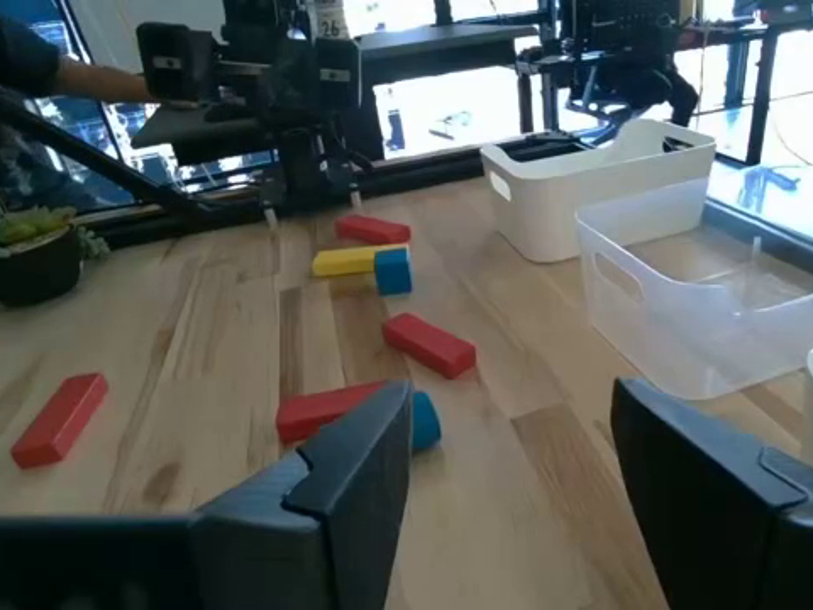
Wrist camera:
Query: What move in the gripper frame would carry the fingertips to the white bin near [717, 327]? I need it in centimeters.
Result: right 12.5 cm, then down 5.7 cm, then forward 17.4 cm
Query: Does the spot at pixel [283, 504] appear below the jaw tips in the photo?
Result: yes
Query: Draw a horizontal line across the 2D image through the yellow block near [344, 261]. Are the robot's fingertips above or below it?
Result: below
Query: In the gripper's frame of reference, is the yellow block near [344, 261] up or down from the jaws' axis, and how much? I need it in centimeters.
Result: down 8.6 cm
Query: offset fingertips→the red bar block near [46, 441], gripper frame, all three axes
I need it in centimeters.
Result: left 26.6 cm, then down 13.8 cm, then forward 18.6 cm
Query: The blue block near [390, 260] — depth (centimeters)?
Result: 47.4 cm
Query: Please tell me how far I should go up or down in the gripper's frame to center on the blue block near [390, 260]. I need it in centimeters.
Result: down 7.3 cm
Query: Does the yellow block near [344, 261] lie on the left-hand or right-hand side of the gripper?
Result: left
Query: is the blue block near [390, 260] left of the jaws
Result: yes
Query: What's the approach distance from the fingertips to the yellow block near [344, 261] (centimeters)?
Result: 40.2 cm
